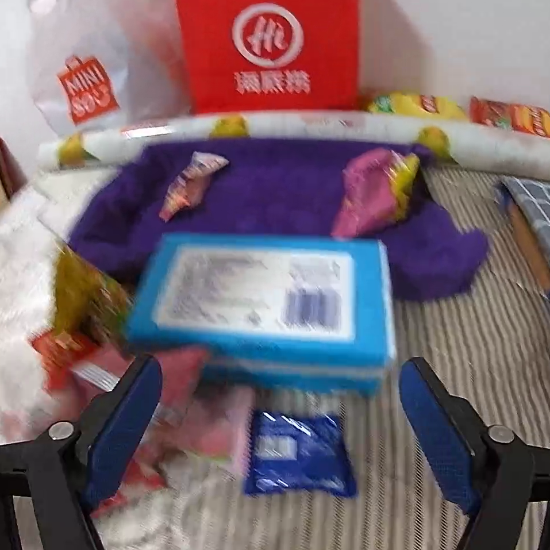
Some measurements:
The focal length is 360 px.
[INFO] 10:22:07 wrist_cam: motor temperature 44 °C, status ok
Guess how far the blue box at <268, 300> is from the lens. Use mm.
About 204 millimetres.

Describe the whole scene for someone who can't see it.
A gripper with two blue-padded fingers reaches over a striped cloth surface, where a blue box with a white label sits among crumpled, colorful snack wrappers. Behind the box lies a purple cloth with two more wrappers on it, and a long pale roll stretches across behind that. At the back are a red bag with white lettering and a whitish plastic bag with a red logo.

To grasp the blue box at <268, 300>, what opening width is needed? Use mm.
It's about 97 millimetres across.

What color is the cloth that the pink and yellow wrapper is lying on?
Purple

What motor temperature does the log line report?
44 °C

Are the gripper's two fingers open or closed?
The gripper's fingers are spread open.

